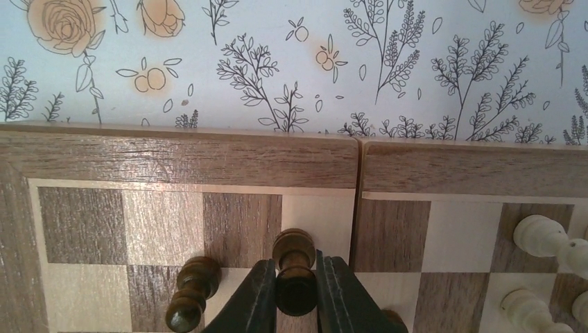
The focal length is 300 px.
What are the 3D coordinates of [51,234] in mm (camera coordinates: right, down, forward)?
(-93, 25, 112)

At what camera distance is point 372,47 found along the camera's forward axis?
5.02 inches

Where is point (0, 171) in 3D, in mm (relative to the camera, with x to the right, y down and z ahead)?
(-107, 1, 107)

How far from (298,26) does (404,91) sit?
0.05 m

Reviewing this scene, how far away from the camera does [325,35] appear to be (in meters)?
0.13

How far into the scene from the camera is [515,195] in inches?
4.61

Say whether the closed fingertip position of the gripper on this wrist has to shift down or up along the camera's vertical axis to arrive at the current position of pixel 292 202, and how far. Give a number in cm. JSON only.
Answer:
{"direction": "up", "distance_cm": 2.1}

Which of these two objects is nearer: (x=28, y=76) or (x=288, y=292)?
(x=288, y=292)

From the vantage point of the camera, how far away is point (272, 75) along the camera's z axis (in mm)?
128

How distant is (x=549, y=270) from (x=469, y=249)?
0.04 metres

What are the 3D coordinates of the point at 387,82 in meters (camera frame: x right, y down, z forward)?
(0.041, -0.038, 0.131)

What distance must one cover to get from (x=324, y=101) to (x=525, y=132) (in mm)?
96

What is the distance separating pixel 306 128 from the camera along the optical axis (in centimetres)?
13.3

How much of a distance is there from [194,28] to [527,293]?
17.8cm

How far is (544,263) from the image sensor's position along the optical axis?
0.408ft

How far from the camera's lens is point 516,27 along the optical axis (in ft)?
0.42

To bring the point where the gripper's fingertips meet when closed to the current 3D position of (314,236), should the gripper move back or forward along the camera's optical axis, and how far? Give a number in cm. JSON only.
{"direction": "forward", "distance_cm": 2.1}

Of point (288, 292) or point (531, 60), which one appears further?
point (531, 60)

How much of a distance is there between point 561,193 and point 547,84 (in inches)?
2.03

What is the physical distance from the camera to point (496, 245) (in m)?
0.12

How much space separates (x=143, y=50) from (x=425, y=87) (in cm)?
12.2

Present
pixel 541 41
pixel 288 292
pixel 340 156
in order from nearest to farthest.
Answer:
1. pixel 288 292
2. pixel 340 156
3. pixel 541 41

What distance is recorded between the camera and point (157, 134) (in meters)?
0.11

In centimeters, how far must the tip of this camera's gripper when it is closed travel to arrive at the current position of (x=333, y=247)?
2.6

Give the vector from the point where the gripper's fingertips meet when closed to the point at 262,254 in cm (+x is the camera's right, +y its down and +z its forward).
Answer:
(-1.5, -0.1, 2.2)

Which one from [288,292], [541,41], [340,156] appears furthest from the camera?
[541,41]
